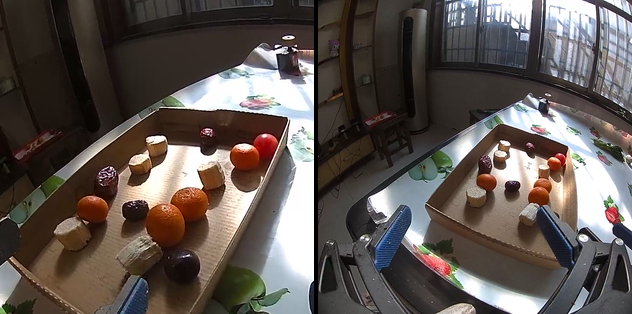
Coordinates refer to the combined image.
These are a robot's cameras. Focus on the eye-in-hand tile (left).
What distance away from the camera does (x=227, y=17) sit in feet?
4.766

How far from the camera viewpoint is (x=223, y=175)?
10.54 inches

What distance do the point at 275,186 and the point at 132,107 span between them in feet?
6.700

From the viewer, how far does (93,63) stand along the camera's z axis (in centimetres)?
186.9

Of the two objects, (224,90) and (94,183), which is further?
(224,90)

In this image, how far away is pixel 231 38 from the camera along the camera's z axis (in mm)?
1397

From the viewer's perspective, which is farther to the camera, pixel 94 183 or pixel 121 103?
pixel 121 103

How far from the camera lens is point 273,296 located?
15.4cm

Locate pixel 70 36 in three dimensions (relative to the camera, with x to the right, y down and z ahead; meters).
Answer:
(-0.644, -0.852, 1.690)

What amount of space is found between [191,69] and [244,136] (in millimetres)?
1447

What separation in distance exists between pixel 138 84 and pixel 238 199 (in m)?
1.913

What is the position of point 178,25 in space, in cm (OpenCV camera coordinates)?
(8.8, -89.4, 165.8)

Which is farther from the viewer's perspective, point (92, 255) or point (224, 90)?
point (224, 90)

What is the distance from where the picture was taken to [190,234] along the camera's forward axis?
0.739 ft

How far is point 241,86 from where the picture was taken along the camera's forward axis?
55.9 cm

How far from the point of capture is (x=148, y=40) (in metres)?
1.792

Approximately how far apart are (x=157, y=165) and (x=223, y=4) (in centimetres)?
163.3
